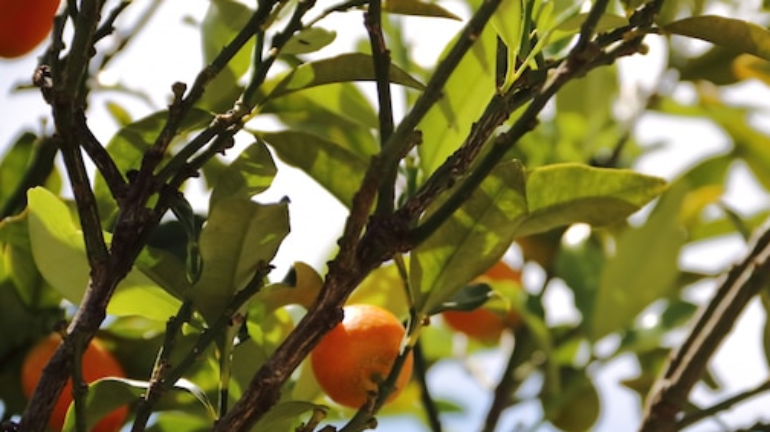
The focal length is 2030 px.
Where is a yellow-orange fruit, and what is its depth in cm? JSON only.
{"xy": [90, 373], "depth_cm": 65.8}
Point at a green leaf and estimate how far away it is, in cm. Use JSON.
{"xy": [753, 45], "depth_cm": 60.0}
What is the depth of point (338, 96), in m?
0.71
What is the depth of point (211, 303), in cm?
58.2
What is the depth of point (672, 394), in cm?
72.7
